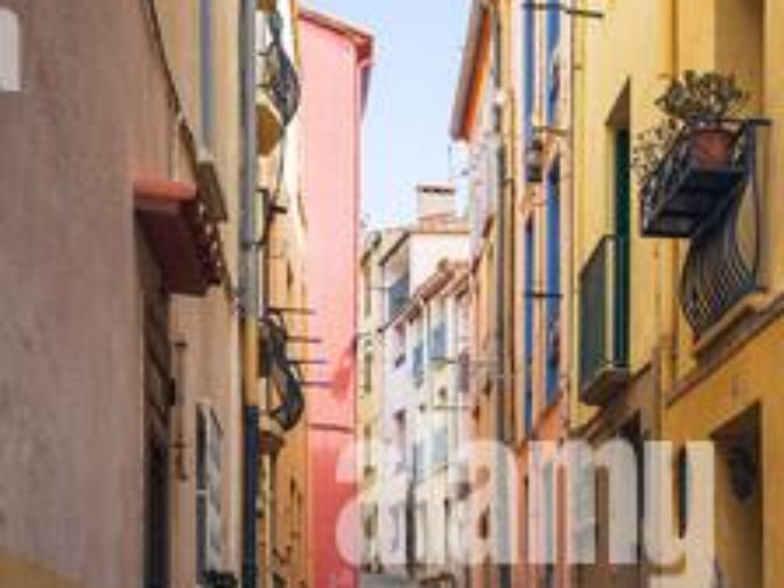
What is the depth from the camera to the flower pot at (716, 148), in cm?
1025.0
